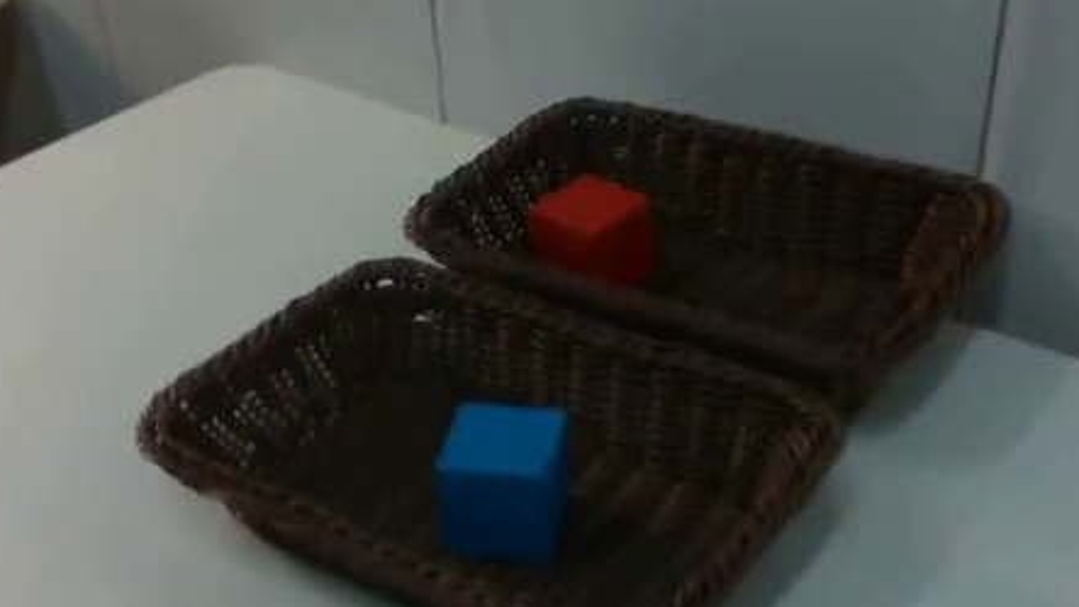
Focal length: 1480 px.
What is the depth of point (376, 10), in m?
1.05
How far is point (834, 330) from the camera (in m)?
0.80
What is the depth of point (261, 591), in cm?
68.5
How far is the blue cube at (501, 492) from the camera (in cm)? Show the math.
Real span ≈ 6.9 cm
Edge pixels: (497, 557), (508, 406)
Span in the image = √((508 − 497)² + (557 − 406)²) = 151 px
Distance from the camera = focal length × real span / span in the image = 1480 × 6.9 / 151 = 67.6 cm
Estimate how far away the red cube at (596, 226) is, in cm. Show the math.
Real span ≈ 7.1 cm
Edge pixels: (534, 209), (656, 244)
Span in the image = √((656 − 534)² + (244 − 209)²) = 127 px
Distance from the camera = focal length × real span / span in the image = 1480 × 7.1 / 127 = 82.7 cm
